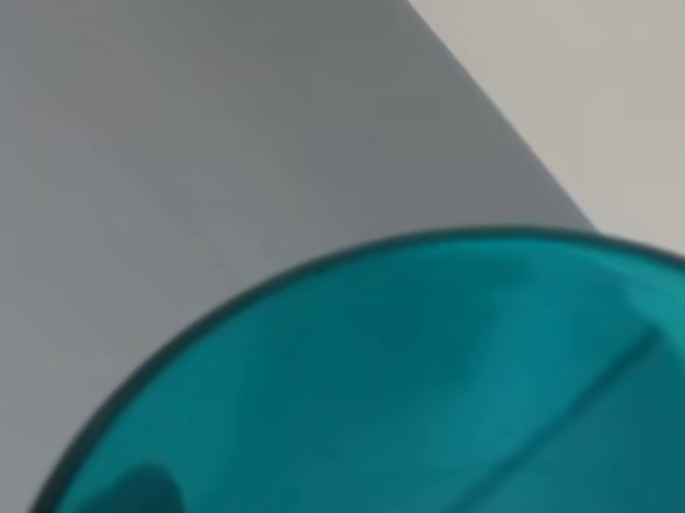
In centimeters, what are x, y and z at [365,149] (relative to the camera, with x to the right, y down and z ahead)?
(0.9, -4.4, 48.2)

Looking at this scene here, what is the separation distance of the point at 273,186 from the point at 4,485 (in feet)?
0.486

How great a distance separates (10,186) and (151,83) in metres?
0.066

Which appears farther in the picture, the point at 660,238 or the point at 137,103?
the point at 137,103

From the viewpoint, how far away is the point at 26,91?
0.461m

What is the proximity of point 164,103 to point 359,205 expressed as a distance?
87 mm

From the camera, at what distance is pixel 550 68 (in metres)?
0.341

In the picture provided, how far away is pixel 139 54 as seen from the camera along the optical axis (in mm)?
472

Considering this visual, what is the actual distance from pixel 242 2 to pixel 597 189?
0.191 metres

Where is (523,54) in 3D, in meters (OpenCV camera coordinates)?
(0.055, -0.061, 0.350)

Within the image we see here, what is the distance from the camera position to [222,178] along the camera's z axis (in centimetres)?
47.2

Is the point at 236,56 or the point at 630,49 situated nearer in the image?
the point at 630,49

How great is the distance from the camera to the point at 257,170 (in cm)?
47.5

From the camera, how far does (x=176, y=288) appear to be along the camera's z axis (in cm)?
46.5

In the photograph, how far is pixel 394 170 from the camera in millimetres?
483

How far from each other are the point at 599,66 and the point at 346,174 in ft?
0.579

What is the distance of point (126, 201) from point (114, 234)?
0.013m

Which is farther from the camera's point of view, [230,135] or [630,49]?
[230,135]

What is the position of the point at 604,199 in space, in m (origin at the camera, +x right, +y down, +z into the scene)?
(0.081, -0.017, 0.356)

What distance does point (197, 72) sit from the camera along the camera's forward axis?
0.475m

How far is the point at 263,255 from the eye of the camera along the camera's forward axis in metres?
0.473
